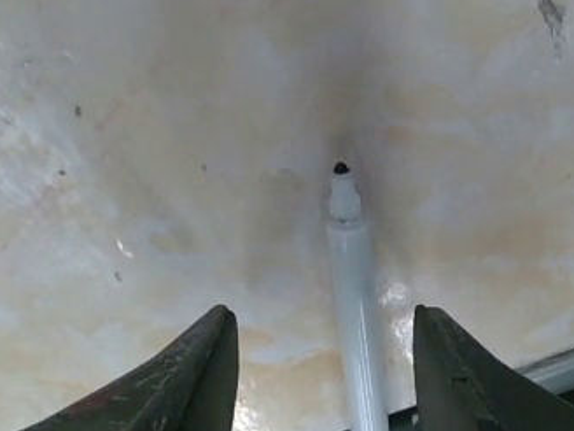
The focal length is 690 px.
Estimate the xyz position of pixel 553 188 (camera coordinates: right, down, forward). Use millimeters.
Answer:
(58, -6, 144)

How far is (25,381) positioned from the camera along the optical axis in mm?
175

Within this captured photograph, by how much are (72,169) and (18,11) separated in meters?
0.032

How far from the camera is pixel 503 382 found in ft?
0.317

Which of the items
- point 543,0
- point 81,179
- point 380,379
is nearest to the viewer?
point 543,0

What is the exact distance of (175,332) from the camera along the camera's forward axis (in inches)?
6.54

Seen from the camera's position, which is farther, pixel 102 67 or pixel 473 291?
pixel 473 291

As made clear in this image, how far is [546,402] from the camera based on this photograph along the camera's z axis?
3.51 inches

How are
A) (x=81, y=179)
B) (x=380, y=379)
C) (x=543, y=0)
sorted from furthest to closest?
(x=380, y=379) > (x=81, y=179) > (x=543, y=0)

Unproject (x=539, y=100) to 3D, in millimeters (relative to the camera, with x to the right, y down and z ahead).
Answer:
(51, -23, 134)

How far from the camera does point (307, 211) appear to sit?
148mm

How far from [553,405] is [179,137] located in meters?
0.087

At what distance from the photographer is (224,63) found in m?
0.133

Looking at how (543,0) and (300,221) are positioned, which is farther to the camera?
(300,221)

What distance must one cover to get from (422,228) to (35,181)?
0.270 ft

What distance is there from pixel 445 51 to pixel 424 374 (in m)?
0.061

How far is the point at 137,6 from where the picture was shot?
12.8 cm

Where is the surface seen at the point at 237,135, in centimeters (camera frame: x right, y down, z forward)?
(-1.0, -1.6, 14.0)

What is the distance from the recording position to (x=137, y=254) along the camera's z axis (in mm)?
155

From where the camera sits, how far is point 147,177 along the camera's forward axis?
14.5 cm

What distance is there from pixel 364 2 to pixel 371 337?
79 mm

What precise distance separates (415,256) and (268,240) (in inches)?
1.31

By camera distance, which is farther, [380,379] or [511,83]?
[380,379]
